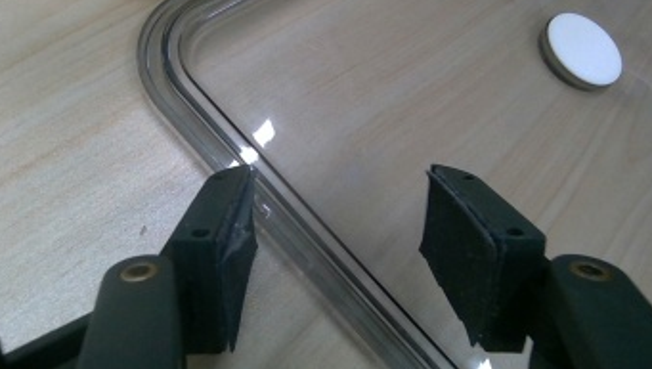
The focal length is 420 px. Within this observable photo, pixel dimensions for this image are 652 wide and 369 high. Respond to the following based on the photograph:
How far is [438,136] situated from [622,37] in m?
0.127

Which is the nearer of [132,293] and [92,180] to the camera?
[132,293]

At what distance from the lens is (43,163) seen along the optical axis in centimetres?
10.1

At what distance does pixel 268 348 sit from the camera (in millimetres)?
103

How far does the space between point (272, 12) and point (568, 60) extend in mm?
120

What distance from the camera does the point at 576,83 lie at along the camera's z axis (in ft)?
0.568

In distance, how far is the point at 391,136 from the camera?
138mm

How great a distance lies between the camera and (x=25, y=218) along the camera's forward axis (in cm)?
9.6

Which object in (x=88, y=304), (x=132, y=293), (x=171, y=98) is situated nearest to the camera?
(x=132, y=293)

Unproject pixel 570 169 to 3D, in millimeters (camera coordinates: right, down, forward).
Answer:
(90, -6, 158)

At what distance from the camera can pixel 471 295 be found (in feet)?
0.260

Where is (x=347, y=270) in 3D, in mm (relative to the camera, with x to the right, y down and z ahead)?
(6, 24, 116)

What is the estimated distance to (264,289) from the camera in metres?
0.108

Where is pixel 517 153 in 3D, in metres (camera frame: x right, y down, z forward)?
(0.068, -0.011, 0.152)

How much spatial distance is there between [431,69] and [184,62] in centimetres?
8.8

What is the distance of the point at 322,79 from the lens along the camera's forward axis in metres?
0.137

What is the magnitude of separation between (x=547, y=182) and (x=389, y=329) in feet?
0.270

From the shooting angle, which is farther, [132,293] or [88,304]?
[88,304]

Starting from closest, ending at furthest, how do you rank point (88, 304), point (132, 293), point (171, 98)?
point (132, 293), point (88, 304), point (171, 98)

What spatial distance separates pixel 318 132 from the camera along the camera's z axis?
130mm

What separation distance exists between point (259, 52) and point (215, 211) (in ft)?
0.247

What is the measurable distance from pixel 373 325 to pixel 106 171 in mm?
82

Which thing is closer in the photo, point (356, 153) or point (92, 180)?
point (92, 180)
